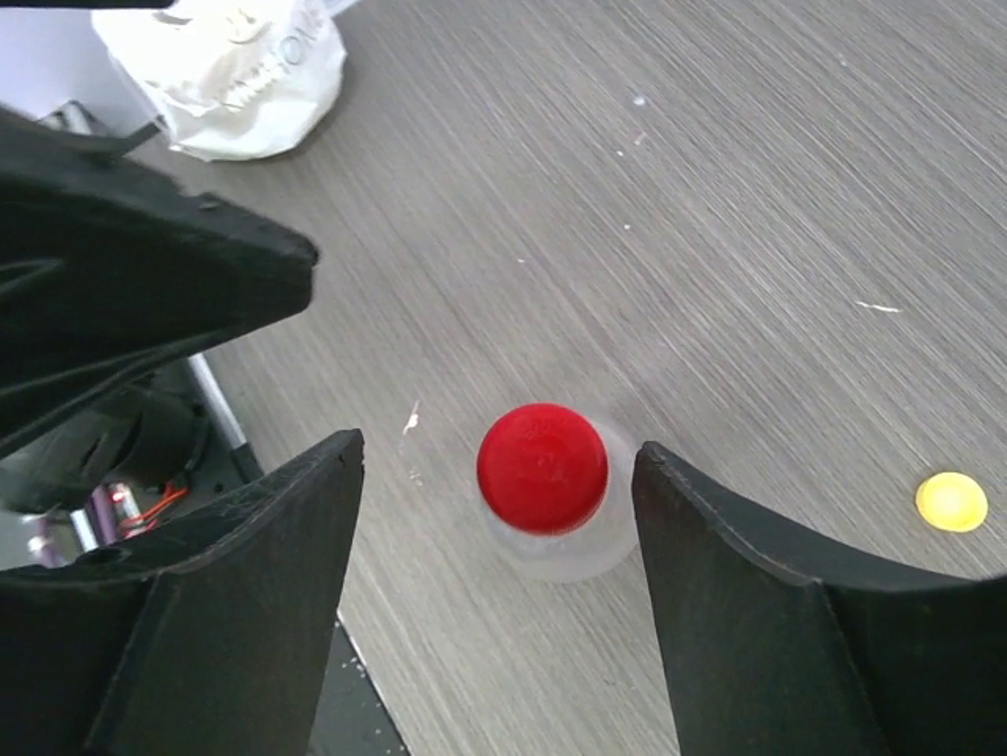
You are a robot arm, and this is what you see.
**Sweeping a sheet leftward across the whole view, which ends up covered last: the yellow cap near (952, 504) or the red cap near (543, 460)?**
the red cap

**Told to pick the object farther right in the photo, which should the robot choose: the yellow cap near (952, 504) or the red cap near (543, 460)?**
the yellow cap

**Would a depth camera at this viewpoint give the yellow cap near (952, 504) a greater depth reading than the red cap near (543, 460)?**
yes

